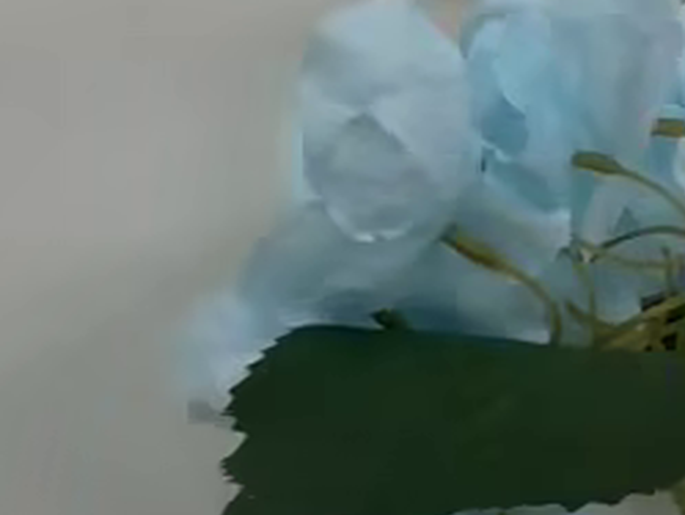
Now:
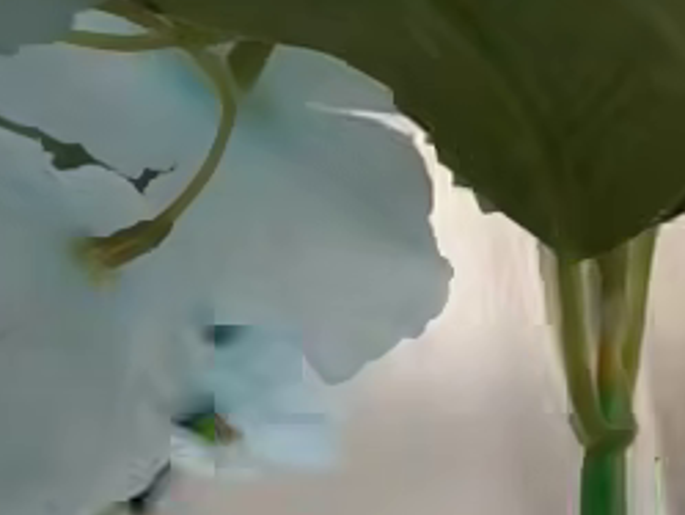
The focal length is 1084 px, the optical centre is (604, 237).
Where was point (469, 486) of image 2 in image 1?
out of view
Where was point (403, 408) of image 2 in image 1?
out of view
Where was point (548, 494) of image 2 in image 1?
out of view
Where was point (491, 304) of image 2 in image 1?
out of view
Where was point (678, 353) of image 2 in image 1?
out of view
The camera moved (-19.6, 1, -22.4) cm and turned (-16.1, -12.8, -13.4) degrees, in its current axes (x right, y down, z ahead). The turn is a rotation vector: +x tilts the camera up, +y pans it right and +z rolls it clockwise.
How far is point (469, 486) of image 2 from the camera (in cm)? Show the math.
Same point in image 1: out of view, so can't triangulate
Depth by eye ~ 36.2 cm
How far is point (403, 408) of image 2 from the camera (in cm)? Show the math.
Same point in image 1: out of view, so can't triangulate
Depth by eye ~ 35.9 cm
